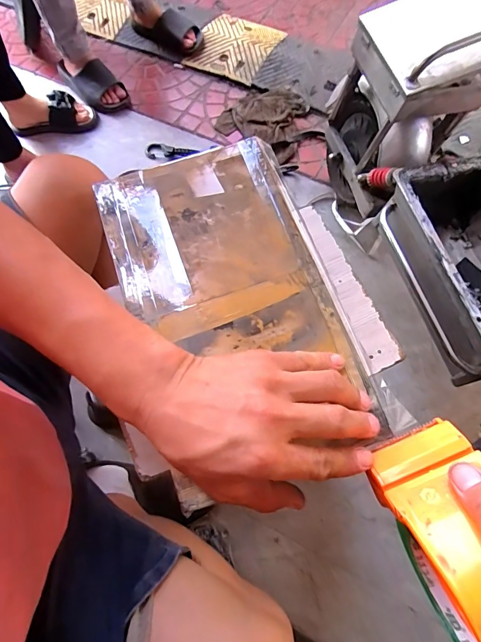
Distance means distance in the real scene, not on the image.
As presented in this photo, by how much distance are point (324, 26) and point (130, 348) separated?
59.56 inches

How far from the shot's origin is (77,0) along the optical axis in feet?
4.02

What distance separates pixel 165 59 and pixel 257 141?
102.8 cm

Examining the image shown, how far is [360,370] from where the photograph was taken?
0.33 metres

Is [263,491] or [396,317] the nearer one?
[263,491]

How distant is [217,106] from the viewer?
3.633 feet

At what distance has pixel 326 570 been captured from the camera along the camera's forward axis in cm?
72.3

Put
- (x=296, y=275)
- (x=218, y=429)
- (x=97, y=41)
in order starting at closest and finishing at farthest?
(x=218, y=429), (x=296, y=275), (x=97, y=41)

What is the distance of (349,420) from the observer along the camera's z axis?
0.865 ft

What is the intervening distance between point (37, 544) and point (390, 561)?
2.123 ft

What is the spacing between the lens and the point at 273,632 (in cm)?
38.2

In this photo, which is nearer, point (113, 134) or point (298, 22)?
point (113, 134)

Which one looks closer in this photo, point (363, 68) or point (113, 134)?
point (363, 68)

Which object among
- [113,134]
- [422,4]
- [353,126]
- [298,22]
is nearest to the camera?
[422,4]

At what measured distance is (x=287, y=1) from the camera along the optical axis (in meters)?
1.37

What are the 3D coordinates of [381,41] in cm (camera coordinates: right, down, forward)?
(24.8, -49.4, 68.6)

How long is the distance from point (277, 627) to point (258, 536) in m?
0.37

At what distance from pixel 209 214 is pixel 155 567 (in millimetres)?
390

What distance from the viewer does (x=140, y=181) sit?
0.38m

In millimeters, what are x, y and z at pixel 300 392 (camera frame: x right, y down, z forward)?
(40, 49, 259)

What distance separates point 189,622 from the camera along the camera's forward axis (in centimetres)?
38.2

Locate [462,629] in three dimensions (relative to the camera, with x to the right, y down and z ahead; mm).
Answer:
(156, 219, 273)

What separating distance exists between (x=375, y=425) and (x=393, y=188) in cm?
56.6
